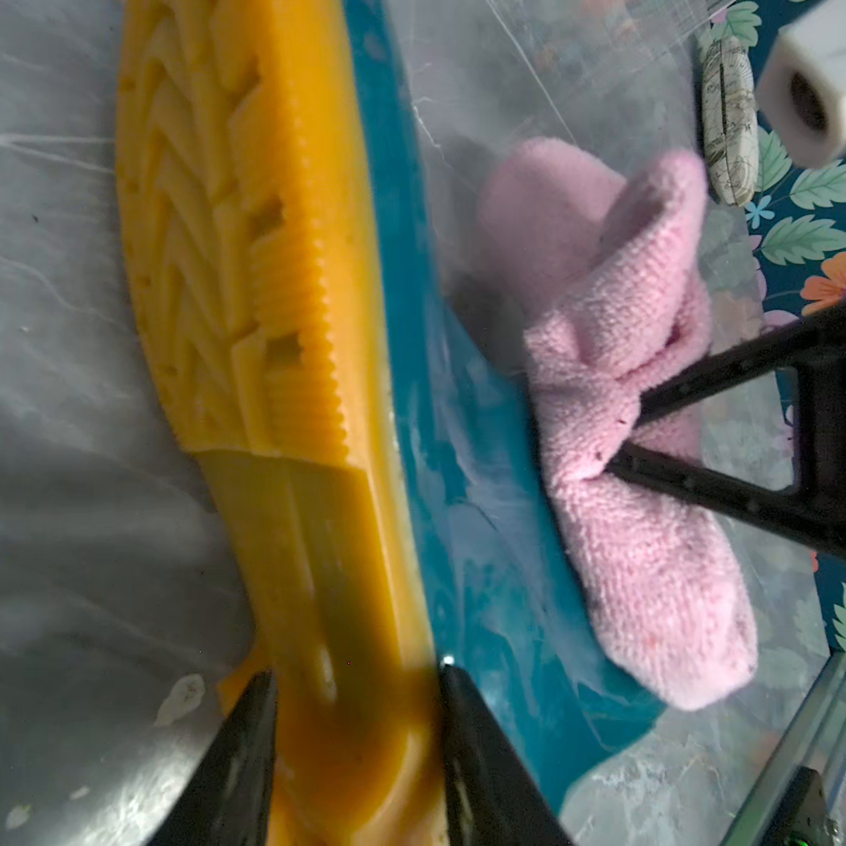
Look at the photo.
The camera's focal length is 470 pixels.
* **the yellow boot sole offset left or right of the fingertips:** 1.9 centimetres left
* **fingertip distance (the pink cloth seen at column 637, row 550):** 10.5 centimetres
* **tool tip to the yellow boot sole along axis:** 2.0 centimetres
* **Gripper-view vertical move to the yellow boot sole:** up
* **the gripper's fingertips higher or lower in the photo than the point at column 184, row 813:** higher
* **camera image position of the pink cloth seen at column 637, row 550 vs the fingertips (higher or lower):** higher
